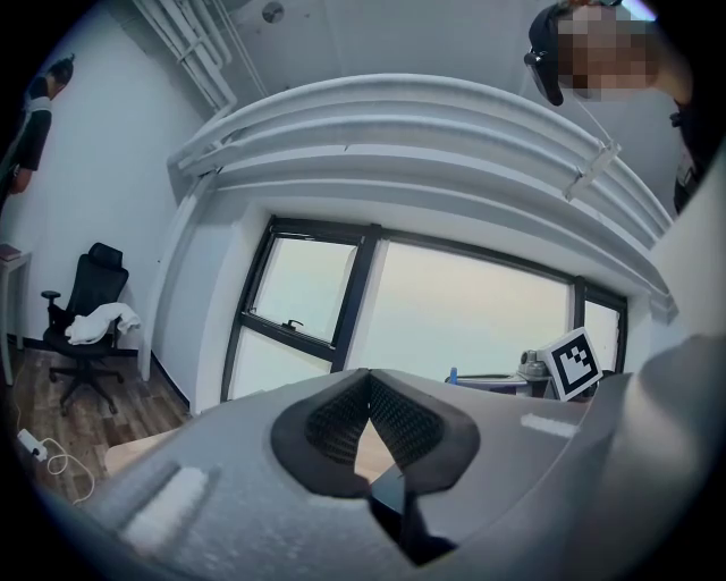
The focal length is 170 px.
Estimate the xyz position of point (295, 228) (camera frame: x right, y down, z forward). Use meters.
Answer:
(-0.566, -0.476, 1.280)

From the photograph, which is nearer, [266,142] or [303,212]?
[266,142]

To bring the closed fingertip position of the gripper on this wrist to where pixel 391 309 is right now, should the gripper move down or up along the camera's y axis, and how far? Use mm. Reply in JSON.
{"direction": "down", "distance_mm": 86}

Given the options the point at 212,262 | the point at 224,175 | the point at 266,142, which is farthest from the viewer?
the point at 224,175

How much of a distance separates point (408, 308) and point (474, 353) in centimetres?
52.0

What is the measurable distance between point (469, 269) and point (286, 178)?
1.45 metres

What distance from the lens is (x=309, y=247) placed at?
4.213 ft

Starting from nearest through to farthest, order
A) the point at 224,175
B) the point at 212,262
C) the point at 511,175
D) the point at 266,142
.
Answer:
the point at 511,175 → the point at 266,142 → the point at 212,262 → the point at 224,175

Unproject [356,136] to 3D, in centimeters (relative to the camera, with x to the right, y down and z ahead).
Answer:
(-4.5, -74.0, 67.8)

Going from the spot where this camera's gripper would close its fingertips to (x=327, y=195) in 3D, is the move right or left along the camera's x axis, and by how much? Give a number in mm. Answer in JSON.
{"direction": "left", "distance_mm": 242}

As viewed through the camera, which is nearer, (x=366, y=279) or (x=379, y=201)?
(x=379, y=201)

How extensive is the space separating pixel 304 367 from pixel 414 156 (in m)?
1.46

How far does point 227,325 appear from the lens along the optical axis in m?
1.11

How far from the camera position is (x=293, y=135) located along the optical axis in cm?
71.3

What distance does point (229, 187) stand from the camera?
4.032 ft

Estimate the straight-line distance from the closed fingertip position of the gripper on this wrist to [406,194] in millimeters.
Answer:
970

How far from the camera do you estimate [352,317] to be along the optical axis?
1034 millimetres

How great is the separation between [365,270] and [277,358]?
2.993ft

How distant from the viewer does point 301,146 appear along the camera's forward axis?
2.535 feet

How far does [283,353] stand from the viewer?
113.5 cm

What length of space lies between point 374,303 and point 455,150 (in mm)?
966

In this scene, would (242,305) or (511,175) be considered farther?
(242,305)

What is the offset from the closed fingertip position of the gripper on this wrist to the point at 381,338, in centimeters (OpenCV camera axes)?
(9.3, 27.4, 96.1)

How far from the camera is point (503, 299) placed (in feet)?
3.18

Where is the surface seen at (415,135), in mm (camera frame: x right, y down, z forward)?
(224, -687, 606)

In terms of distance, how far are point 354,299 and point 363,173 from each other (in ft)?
2.60

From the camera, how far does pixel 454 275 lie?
3.497ft
